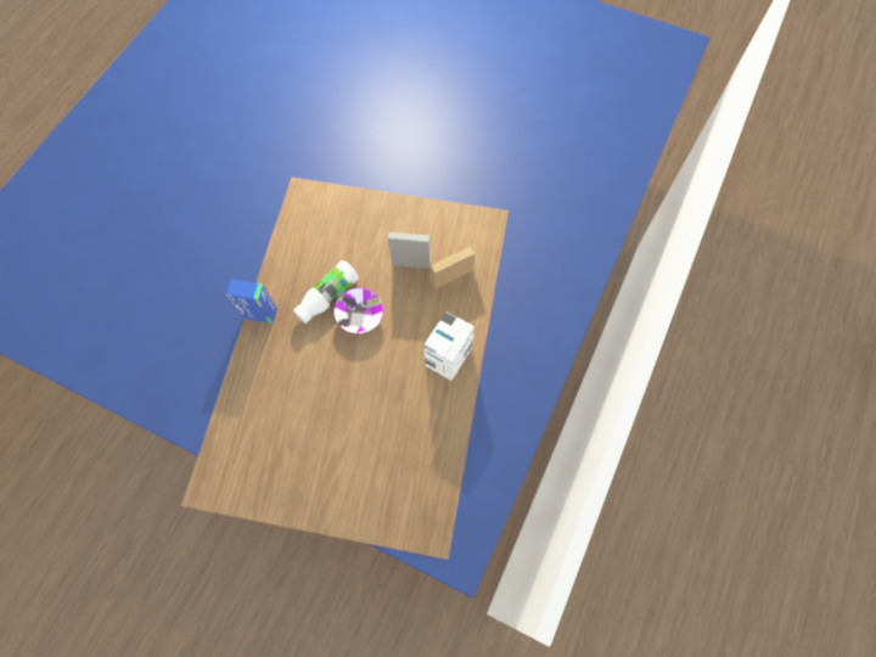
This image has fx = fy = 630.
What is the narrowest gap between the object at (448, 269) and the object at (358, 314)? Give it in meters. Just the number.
0.097
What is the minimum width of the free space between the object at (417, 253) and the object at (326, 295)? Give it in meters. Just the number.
0.065
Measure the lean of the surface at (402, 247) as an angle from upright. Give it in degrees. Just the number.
0
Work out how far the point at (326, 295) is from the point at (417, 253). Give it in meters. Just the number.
0.170
